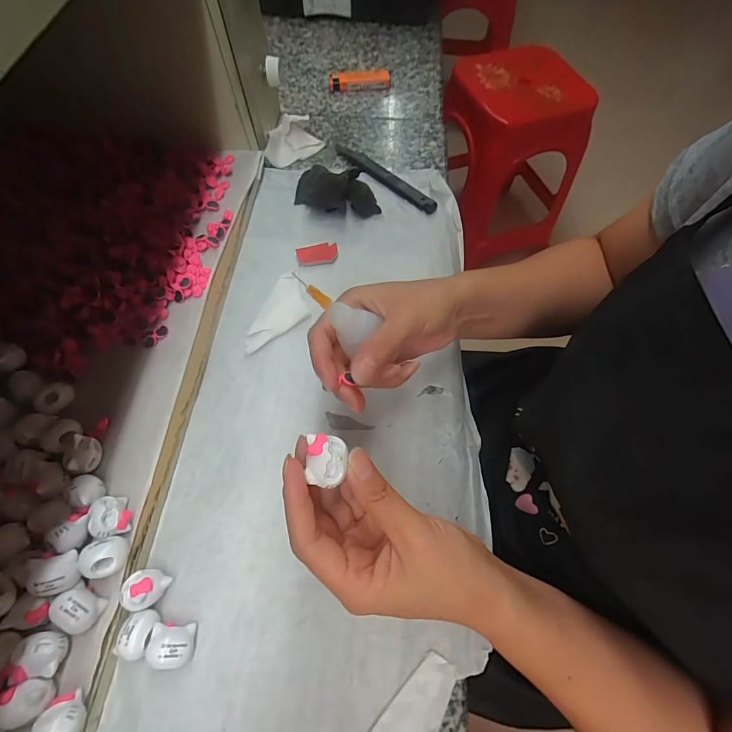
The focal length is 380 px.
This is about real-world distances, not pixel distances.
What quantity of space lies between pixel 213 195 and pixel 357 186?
0.471 ft

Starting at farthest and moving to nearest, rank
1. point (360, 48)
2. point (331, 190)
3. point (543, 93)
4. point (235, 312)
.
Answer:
1. point (543, 93)
2. point (360, 48)
3. point (331, 190)
4. point (235, 312)

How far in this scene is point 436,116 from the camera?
1.627 ft

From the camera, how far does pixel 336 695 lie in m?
0.229

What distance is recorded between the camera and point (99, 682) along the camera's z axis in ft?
0.731

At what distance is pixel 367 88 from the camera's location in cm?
51.3

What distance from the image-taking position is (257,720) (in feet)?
0.729

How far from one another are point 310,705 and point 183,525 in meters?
0.138

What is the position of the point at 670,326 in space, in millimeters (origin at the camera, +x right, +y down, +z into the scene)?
(160, -21, 200)

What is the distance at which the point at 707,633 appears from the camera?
0.180m

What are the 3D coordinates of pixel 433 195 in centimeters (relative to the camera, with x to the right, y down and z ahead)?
(7.3, -18.3, 41.1)

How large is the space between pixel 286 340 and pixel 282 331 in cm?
1.0

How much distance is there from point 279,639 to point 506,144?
43.31 inches

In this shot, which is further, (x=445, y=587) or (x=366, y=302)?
(x=366, y=302)

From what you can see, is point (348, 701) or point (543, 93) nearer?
point (348, 701)

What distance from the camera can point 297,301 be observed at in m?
0.344

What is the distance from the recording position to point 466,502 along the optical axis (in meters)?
0.283

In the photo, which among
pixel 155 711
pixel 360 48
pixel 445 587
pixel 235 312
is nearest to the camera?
pixel 445 587

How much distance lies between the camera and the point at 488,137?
94.2cm

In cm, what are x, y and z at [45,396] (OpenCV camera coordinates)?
(-23.4, 2.2, 28.0)

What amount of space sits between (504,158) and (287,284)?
88.9cm

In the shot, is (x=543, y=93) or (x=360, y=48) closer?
(x=360, y=48)

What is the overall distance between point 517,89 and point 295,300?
1040 mm
